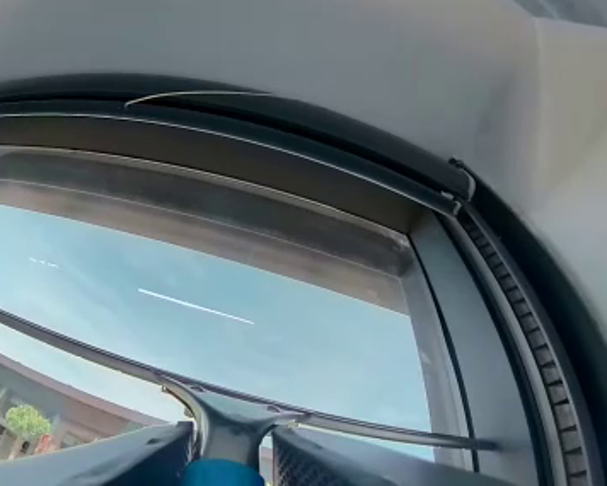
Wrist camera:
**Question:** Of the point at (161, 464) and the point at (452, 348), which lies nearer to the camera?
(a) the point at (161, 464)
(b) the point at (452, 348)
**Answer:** a

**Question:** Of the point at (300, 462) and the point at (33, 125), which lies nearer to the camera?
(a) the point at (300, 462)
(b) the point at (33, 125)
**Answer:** a

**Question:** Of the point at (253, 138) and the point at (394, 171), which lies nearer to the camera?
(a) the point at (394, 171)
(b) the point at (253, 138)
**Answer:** b

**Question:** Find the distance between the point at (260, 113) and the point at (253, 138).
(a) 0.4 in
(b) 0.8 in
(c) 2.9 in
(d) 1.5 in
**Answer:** d

